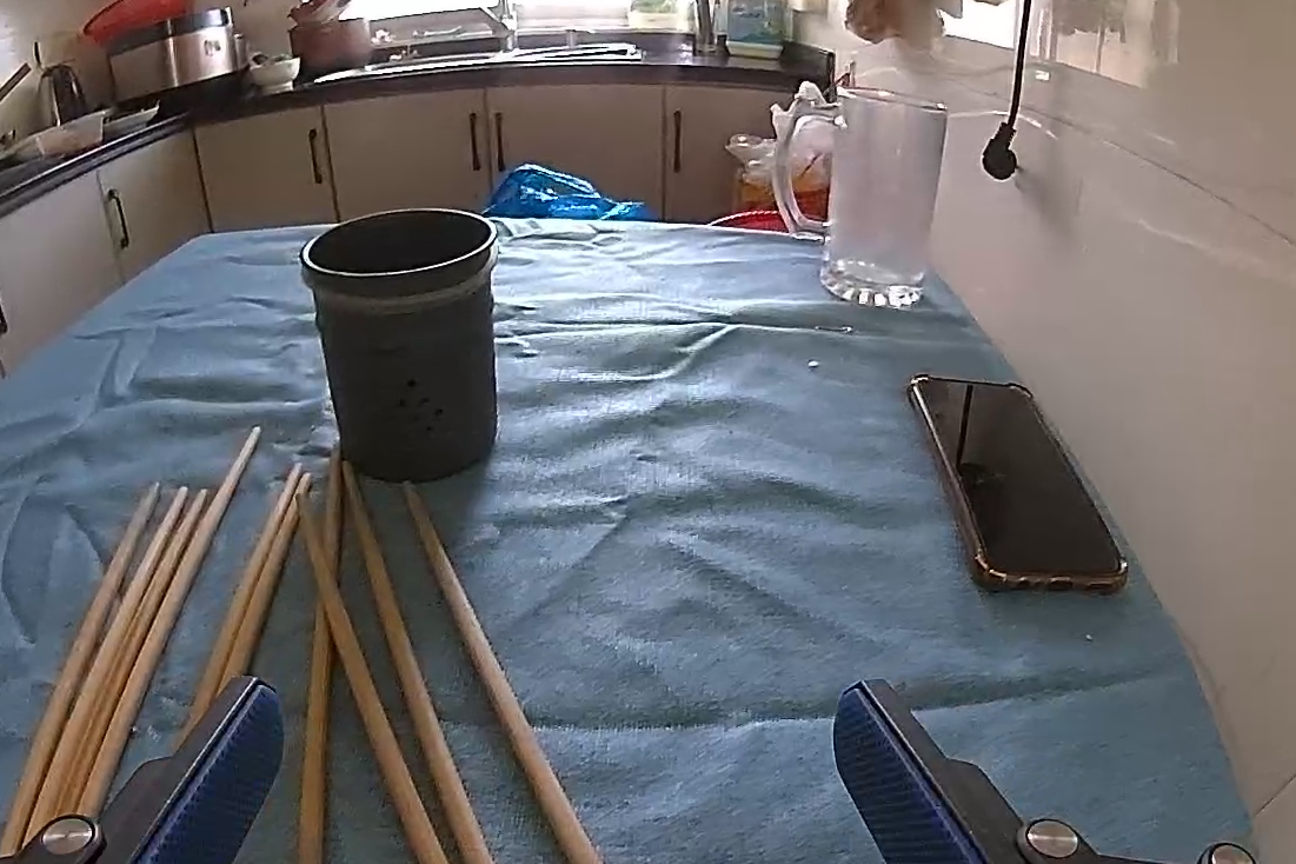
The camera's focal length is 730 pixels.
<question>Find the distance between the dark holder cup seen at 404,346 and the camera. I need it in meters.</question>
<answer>0.278 m.</answer>
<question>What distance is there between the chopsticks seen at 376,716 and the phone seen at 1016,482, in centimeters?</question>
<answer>29.7 cm.</answer>
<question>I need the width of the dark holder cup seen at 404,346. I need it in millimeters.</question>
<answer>73 mm.</answer>
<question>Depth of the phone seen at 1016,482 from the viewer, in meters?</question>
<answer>0.296 m.</answer>
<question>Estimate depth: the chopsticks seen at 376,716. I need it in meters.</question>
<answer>0.211 m.</answer>
